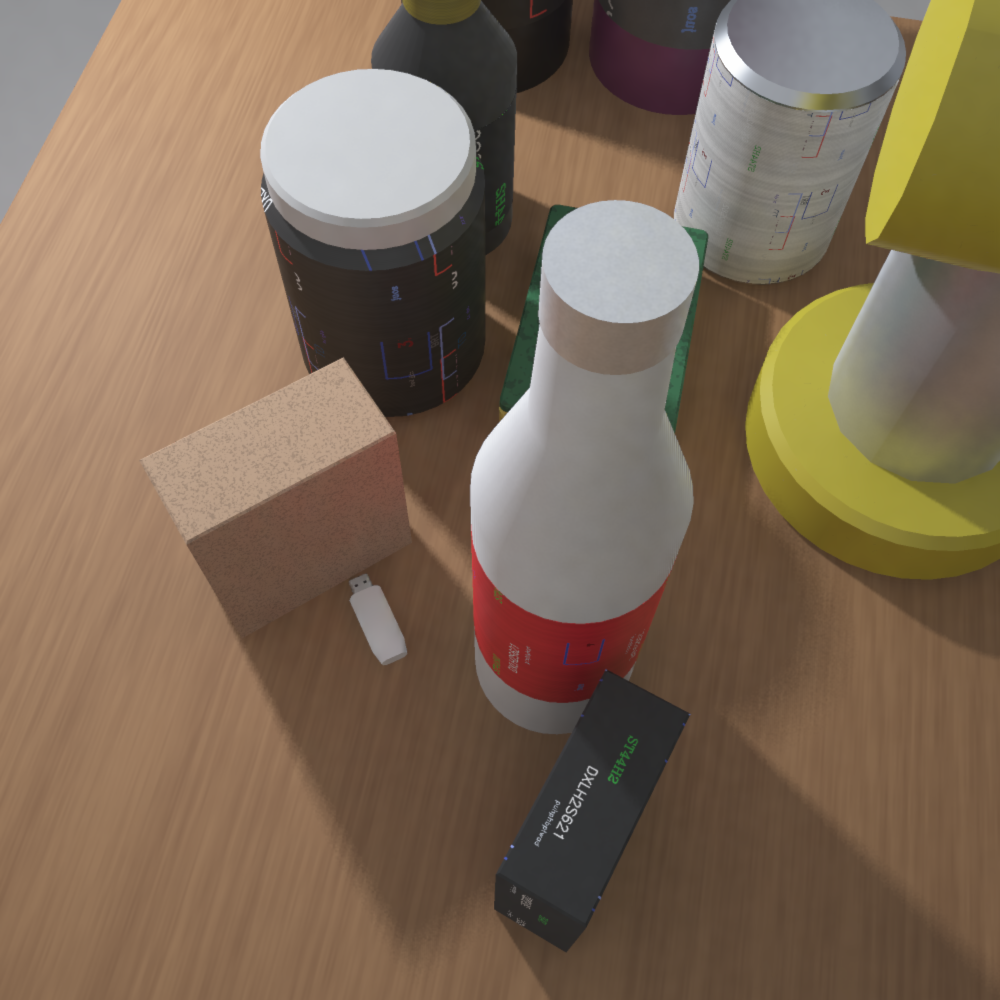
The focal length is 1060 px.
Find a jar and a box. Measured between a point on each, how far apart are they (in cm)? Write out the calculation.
Jar: pixel (380, 233), depth ≈ 35.5 cm
Box: pixel (287, 495), depth ≈ 34.5 cm
Difference across the image ≈ 9.2 cm
Depth difference = 35.5 - 34.5 = 1.0 cm
Distance = √(difference across the image² + depth difference²) = √(9.2² + 1.0²) = 9.3 cm
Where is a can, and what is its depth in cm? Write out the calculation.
Position in the image: (785, 130)
Edge pixels: (695, 116), (866, 154)
Size in the image = √((866 - 695)² + (154 - 116)²) = 175 px
Actual size ≈ 7.1 cm
Depth = focal length × actual size / size in the image = 1060 × 7.1 / 175 = 43.0 cm
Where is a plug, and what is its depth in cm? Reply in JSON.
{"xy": [377, 620], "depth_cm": 40.7}
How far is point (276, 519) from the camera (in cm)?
35.4
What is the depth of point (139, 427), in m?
0.45
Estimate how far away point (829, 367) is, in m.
0.43
